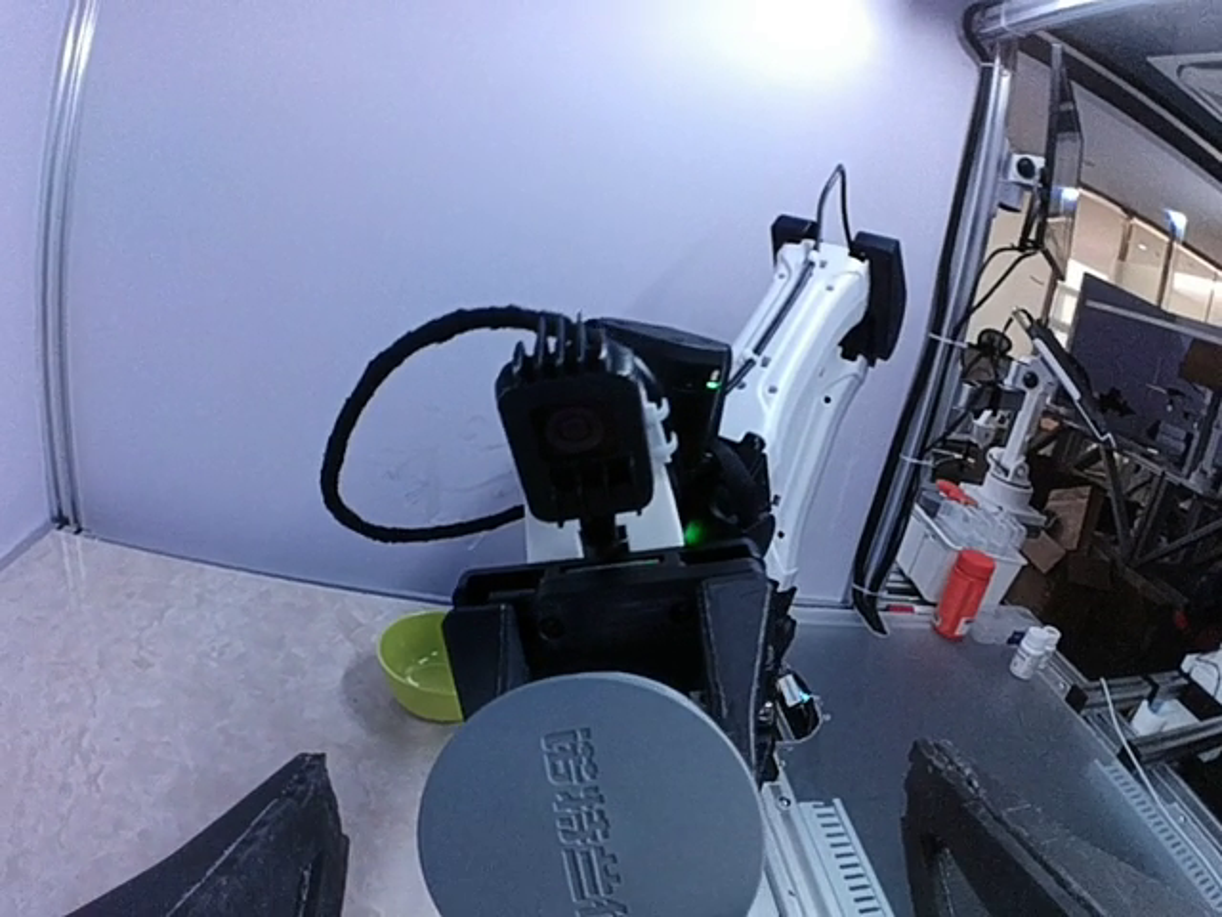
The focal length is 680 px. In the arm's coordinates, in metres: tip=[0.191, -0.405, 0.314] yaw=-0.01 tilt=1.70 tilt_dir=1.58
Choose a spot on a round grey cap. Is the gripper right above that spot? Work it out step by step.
Round grey cap: pixel (592, 793)
Going straight down, the gripper lands at: (621, 793)
Error right in the image ≈ -0.006 m
Error up in the image ≈ -0.006 m
Image right, in the arm's axes = (cos(yaw), sin(yaw)) = (cos(-0.01), sin(-0.01)) = (1.000, -0.010)
Image up, in the arm's axes = (-sin(yaw), cos(yaw)) = (0.010, 1.000)
Move = error right · image right + error up · image up = -0.006 · (1.000, -0.010) + (-0.006) · (0.010, 1.000) = (-0.006, -0.006) m
Target = tip + move = (0.191, -0.405) + (-0.006, -0.006) = (0.185, -0.411) m
Distance to move = √((-0.006)² + (-0.006)²) = 0.008 m
Lined up (within 0.02 m)? 0.008 < 0.02, so yes
